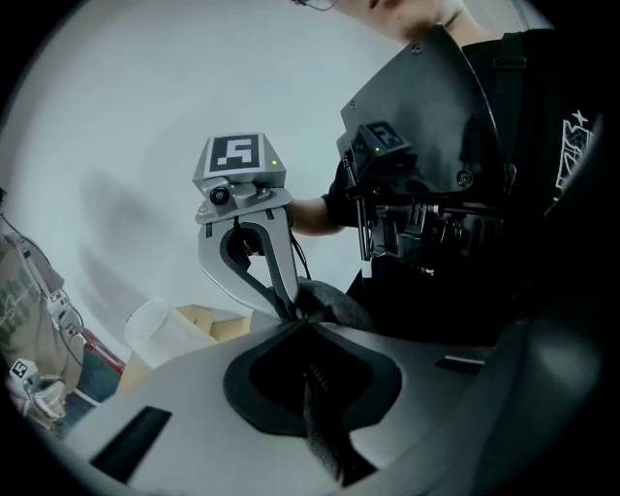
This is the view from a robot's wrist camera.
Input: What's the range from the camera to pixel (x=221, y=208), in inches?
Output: 4.2
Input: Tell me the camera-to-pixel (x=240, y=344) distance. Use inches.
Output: 2.6
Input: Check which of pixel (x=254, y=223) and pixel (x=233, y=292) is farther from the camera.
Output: pixel (x=254, y=223)
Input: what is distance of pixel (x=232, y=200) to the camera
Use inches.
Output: 4.3
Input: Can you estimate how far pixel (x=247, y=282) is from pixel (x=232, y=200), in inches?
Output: 2.7
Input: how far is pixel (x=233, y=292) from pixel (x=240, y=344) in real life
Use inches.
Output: 1.5
